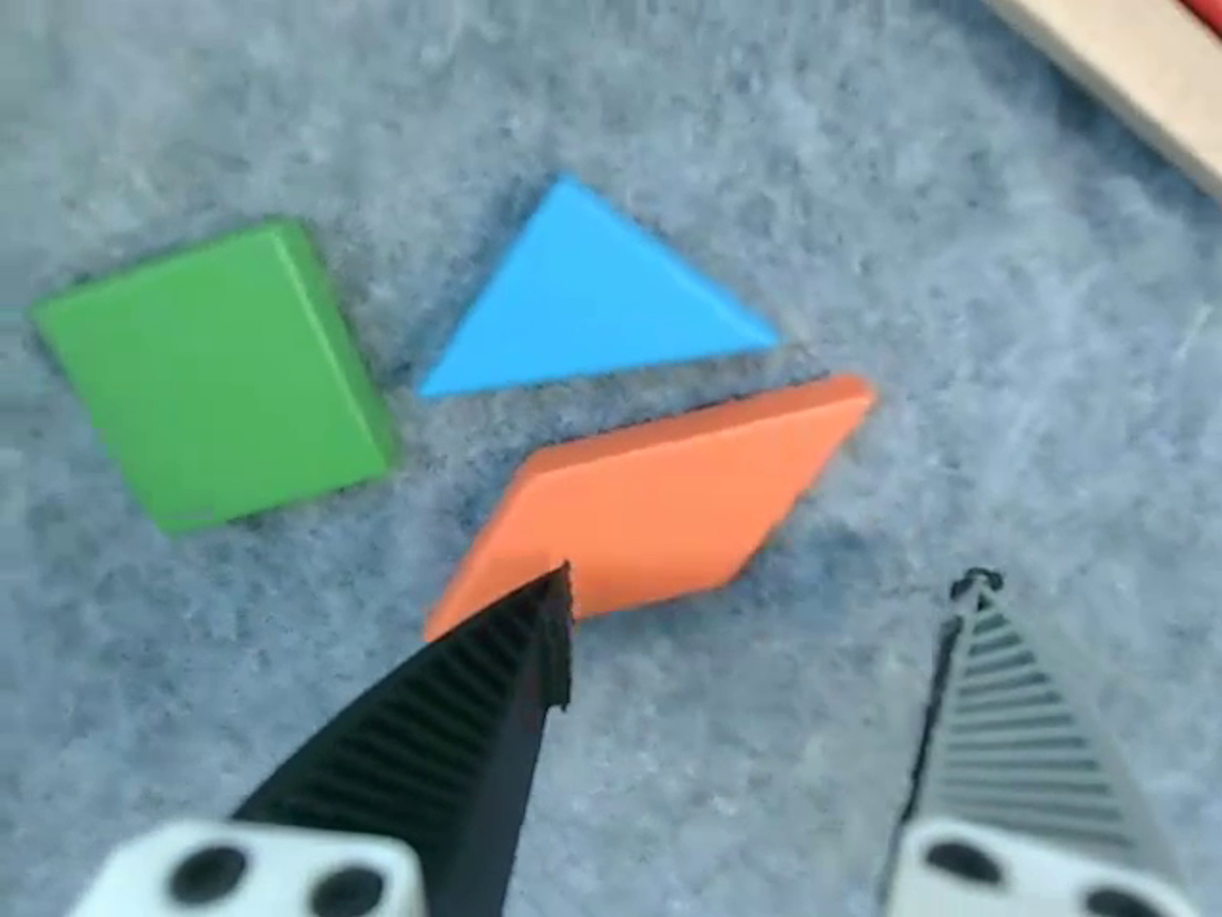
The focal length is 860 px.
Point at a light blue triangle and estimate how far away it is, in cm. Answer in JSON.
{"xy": [583, 297], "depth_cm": 11.0}
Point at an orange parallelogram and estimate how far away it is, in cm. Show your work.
Location: (661, 501)
Endpoints: (627, 428), (671, 598)
Size in pixels = √((671 - 627)² + (598 - 428)²) = 176 px
Real size ≈ 2.8 cm
Depth = focal length × real size / size in pixels = 860 × 2.8 / 176 = 13.7 cm
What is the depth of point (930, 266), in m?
0.118
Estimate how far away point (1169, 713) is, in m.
0.153
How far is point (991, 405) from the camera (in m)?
0.127
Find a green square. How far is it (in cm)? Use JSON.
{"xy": [212, 373], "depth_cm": 11.3}
